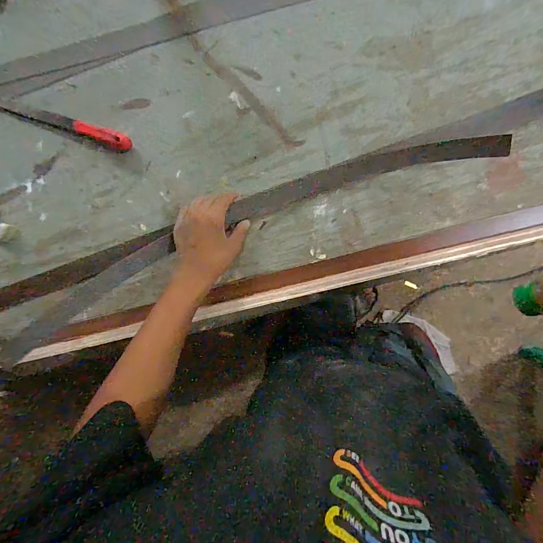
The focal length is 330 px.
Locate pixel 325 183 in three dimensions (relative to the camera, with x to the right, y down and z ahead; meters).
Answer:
(0.086, -0.141, 0.523)

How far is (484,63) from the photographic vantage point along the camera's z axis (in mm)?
486

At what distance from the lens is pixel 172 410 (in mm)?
401

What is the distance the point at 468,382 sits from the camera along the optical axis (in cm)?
136.9

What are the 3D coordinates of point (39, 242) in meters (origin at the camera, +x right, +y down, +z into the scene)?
(-0.439, -0.055, 0.615)

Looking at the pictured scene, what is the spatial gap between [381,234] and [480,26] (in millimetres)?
334

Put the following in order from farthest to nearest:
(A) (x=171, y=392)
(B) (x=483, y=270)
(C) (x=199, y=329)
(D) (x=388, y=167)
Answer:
(B) (x=483, y=270) → (D) (x=388, y=167) → (C) (x=199, y=329) → (A) (x=171, y=392)

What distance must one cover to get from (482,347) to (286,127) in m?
1.277

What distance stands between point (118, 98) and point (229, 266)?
36.0cm

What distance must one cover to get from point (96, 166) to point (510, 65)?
0.675 meters

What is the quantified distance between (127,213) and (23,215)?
21.2 centimetres

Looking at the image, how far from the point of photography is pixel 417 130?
1.632ft

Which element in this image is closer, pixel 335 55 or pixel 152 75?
pixel 335 55

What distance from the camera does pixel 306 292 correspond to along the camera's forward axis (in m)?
0.498

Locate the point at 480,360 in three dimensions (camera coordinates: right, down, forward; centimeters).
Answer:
(84.1, 35.7, 134.9)

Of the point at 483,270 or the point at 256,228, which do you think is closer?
the point at 256,228

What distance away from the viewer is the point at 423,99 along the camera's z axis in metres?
0.498

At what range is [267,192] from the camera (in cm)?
52.3

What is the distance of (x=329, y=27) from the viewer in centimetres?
50.0

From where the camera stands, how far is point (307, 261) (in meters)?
0.528

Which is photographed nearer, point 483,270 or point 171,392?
point 171,392

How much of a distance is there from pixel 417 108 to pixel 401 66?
0.071 meters

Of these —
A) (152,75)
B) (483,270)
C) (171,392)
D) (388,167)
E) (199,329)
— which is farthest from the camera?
(483,270)
